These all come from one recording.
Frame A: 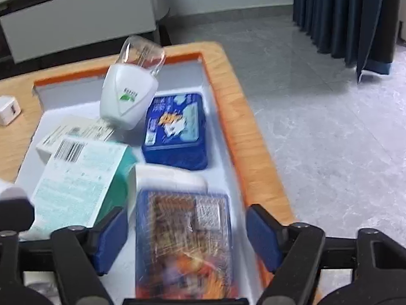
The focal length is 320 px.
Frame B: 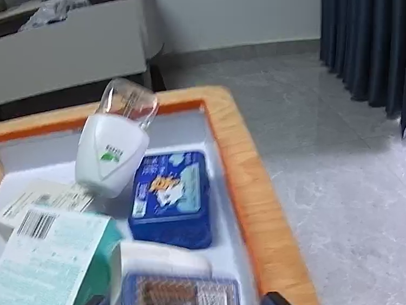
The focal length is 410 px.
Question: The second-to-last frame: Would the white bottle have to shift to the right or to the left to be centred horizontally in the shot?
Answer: right

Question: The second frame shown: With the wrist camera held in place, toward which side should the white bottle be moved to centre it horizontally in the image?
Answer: right

